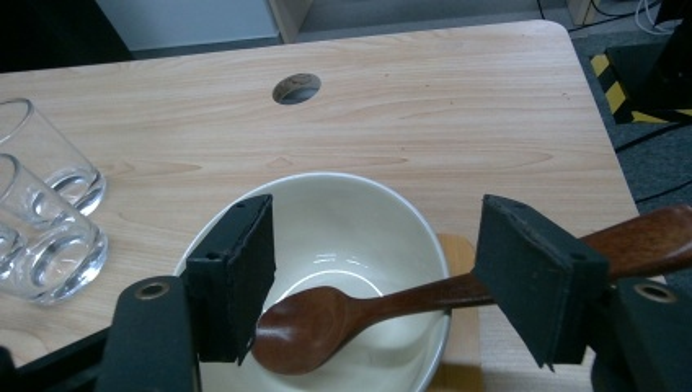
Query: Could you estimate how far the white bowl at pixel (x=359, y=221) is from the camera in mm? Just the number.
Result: 186
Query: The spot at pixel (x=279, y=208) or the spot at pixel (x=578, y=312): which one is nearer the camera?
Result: spot at pixel (x=578, y=312)
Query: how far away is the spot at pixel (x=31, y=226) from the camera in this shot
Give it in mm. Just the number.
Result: 214
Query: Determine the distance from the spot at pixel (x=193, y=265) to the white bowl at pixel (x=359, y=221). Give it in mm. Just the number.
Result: 124
